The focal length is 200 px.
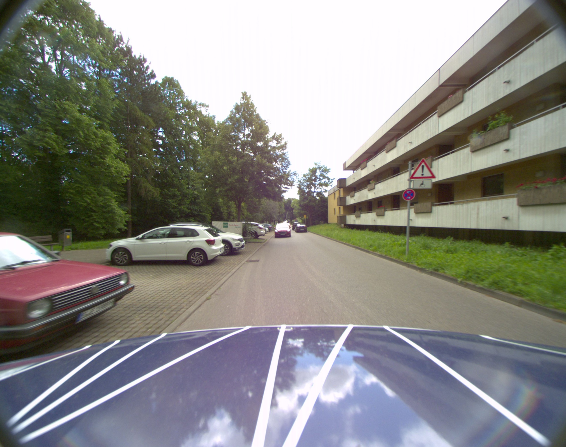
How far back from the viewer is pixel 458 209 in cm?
1028

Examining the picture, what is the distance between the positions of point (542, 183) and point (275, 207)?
4014cm

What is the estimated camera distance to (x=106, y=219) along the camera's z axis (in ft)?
51.0

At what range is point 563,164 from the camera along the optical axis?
791 centimetres

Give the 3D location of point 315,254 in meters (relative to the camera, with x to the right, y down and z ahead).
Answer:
(1.61, 1.48, 10.24)

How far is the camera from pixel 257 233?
19.5m

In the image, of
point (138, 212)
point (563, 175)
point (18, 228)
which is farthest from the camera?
point (138, 212)

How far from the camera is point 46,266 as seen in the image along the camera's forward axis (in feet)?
10.5

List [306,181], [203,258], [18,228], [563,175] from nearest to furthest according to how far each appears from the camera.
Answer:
1. [203,258]
2. [563,175]
3. [18,228]
4. [306,181]

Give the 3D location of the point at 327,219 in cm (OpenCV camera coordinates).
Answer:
(990, -153, 4504)

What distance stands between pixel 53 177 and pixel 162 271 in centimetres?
1603

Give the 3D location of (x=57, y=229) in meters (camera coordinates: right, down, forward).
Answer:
(-18.66, 0.28, 16.35)

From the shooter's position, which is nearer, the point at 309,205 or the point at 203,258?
the point at 203,258

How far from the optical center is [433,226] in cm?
1203

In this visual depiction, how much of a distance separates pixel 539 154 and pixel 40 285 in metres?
13.3

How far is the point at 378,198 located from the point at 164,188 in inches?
977

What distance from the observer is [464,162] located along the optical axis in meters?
9.88

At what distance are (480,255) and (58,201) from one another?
26.9m

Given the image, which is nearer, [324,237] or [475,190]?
[475,190]

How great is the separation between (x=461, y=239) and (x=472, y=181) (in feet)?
11.1

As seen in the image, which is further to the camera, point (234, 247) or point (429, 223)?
point (429, 223)

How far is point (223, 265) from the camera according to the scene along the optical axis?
7860 mm

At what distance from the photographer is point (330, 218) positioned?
39315mm
